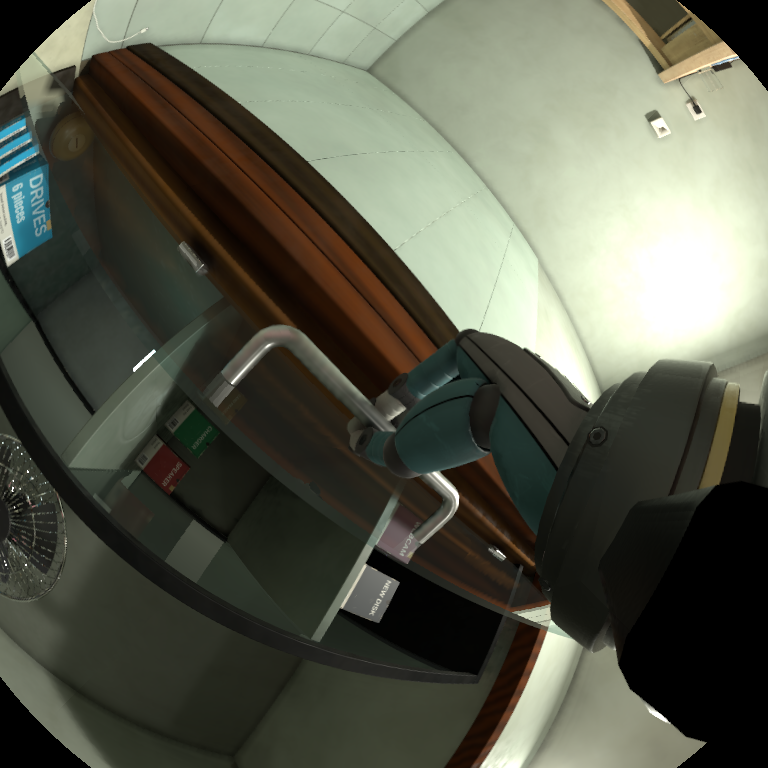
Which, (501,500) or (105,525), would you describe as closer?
(105,525)

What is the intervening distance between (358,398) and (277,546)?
0.615m

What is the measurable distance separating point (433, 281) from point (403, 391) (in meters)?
0.417

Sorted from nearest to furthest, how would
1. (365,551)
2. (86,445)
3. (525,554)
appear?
(86,445), (365,551), (525,554)

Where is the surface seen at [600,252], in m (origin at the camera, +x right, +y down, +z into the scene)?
(1.063, -0.646, 1.049)

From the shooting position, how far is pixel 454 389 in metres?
0.082

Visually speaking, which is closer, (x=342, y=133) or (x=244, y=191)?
(x=244, y=191)

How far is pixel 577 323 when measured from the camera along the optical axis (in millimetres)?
1364

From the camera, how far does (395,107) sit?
31.62 inches

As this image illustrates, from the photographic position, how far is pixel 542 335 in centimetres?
87.4

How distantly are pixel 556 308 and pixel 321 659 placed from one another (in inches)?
58.44

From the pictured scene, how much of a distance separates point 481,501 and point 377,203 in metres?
0.578

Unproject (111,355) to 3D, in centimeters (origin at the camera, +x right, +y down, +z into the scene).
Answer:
(-99.8, -10.4, 73.1)

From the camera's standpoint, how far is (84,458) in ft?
0.694

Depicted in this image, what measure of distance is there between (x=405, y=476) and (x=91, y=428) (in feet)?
1.177

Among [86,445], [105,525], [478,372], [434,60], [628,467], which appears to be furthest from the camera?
[434,60]

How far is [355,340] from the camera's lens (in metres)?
0.353

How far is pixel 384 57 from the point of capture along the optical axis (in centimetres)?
77.0

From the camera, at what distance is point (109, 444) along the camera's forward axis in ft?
0.908

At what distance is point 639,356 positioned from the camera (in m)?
1.252

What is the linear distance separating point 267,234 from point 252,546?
751 mm

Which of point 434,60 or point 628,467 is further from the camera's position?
point 434,60

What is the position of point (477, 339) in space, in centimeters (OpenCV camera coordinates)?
(3.4, -1.6, 10.1)
